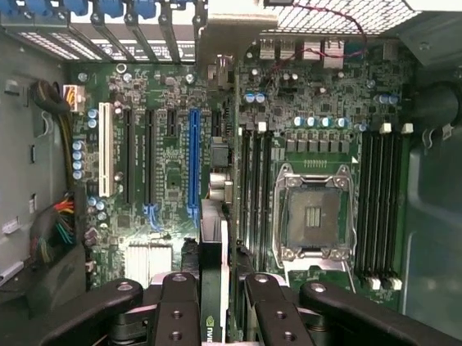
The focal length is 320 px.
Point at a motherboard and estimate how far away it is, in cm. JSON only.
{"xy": [310, 120], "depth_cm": 29.7}
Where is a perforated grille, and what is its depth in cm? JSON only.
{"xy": [377, 14], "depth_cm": 21.3}
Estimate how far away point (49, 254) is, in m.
0.24
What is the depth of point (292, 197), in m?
0.31
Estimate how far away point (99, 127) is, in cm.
29.3
